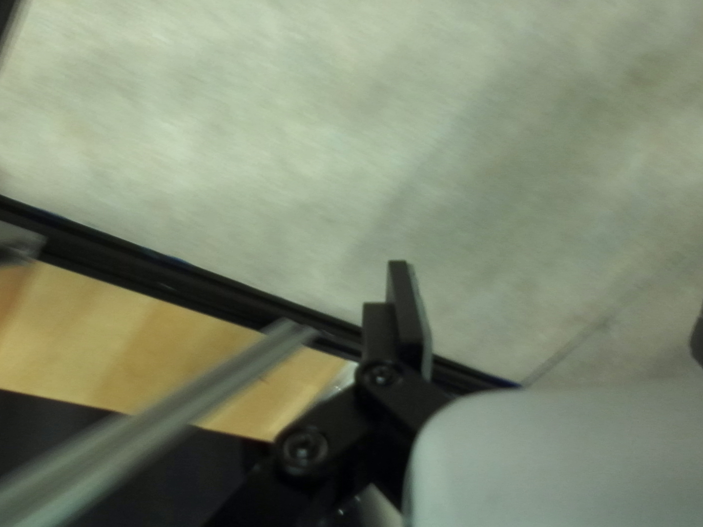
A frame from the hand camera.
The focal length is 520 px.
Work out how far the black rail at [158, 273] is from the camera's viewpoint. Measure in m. Roughly 0.309 metres.
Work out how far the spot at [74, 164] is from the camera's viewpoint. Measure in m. Roughly 0.271 metres.
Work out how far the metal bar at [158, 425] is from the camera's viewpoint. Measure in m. Roughly 0.237 metres.
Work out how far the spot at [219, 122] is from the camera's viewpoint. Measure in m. Roughly 0.275 metres.
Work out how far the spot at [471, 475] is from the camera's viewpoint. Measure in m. Roughly 0.070 metres.
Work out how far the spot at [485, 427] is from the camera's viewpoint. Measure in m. Roughly 0.076 metres.
